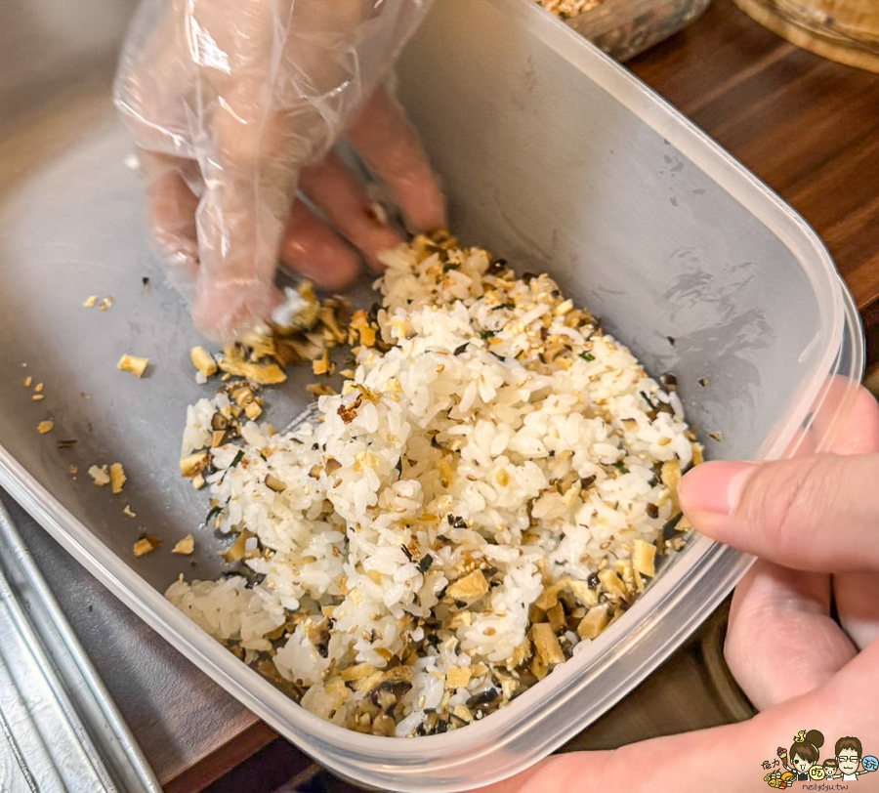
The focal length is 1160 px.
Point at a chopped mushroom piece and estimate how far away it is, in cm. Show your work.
Pixel: (254, 371)
Edges: (220, 364), (286, 378)
Span in the image = sqrt((286 - 220)^2 + (378 - 364)^2) = 67 px
True span: about 1.6 cm
Distance from the camera = focal length * true span / span in the image = 1160 * 1.6 / 67 = 27.7 cm
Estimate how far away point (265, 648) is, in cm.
23.0
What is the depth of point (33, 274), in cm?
29.2
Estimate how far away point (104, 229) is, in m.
0.299
